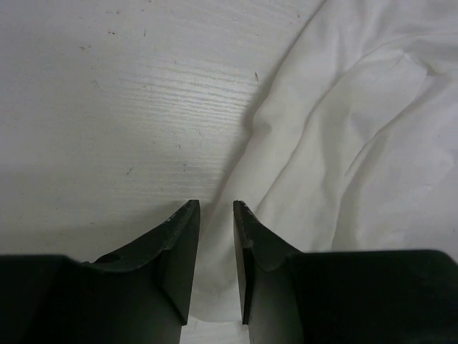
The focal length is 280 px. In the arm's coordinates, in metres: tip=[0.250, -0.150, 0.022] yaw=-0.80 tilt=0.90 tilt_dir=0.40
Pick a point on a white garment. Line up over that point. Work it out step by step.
White garment: pixel (353, 142)
Spot straight below the gripper: (205, 203)
Error right in the picture ≈ 0.116 m
Error up in the picture ≈ 0.036 m
Picture right, in the arm's axes = (cos(yaw), sin(yaw)) = (cos(-0.80), sin(-0.80)) = (0.697, -0.717)
Picture up, in the arm's axes = (-sin(yaw), cos(yaw)) = (0.717, 0.697)
Move = error right · picture right + error up · picture up = 0.116 · (0.697, -0.717) + 0.036 · (0.717, 0.697) = (0.107, -0.058) m
Target = tip + move = (0.250, -0.150) + (0.107, -0.058) = (0.357, -0.208) m
Length of the move = √(0.107² + (-0.058)²) = 0.122 m
Lined up before moving (within 0.02 m)? 0.122 ≥ 0.02, so no
